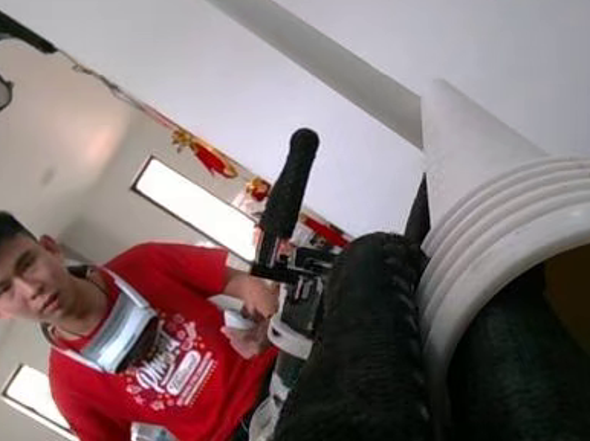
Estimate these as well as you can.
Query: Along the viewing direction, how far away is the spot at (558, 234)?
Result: 6.4 cm
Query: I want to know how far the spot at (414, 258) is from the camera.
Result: 8.2 cm
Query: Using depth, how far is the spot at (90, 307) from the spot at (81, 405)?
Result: 22.4 cm
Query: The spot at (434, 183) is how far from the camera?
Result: 13.0 cm
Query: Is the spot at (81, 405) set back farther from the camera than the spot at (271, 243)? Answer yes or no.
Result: yes
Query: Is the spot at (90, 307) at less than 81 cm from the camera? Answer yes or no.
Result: no
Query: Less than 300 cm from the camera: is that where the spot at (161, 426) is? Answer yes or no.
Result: yes
